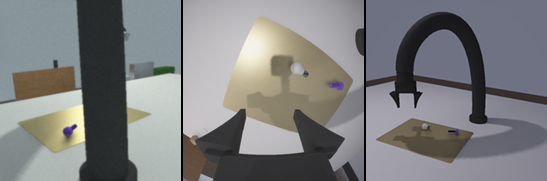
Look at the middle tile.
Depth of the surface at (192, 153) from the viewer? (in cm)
115.9 cm
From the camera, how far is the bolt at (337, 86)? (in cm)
22.9 cm
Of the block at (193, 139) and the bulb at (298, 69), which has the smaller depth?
the bulb
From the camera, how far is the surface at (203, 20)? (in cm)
15.1 cm
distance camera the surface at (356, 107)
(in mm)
295 mm
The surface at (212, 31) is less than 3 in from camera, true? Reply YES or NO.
NO
